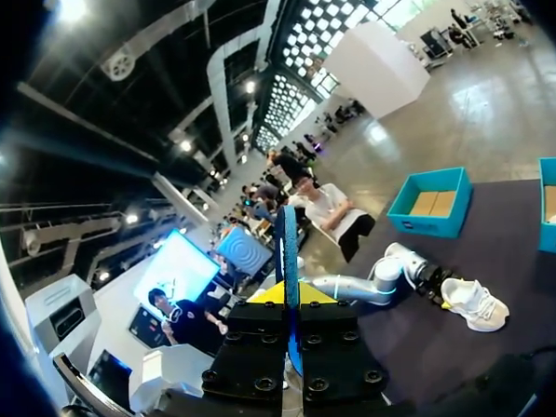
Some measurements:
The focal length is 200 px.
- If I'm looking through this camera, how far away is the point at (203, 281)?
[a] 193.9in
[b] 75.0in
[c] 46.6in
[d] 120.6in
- b
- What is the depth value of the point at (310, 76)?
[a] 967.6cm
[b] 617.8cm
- b
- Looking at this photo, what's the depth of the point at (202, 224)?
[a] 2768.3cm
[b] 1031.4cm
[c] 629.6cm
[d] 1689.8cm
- c
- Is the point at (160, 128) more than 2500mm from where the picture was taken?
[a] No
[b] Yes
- b
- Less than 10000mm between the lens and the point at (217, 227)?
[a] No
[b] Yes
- b
